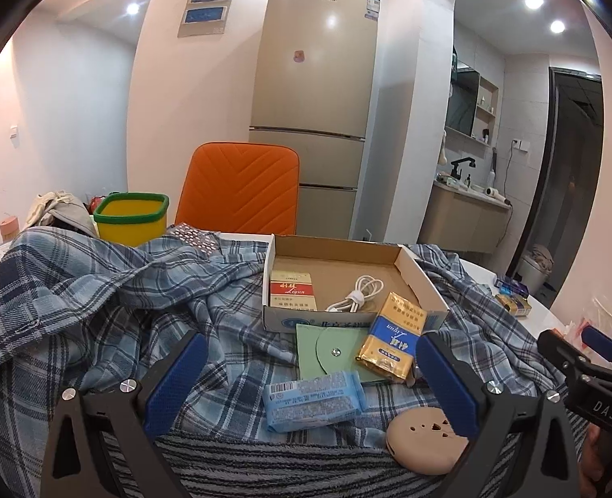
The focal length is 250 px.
Which has the lower depth value, the cardboard box located at (416, 266) or the gold-blue carton located at (394, 341)? It's the gold-blue carton.
Quick check: how far is the green pouch located at (322, 350) from the tan round pouch located at (424, 440)? A rough figure will do. roughly 13 cm
Between the grey striped cloth located at (291, 473) and the blue plaid shirt located at (120, 298), which is nearer the lens? Going with the grey striped cloth.
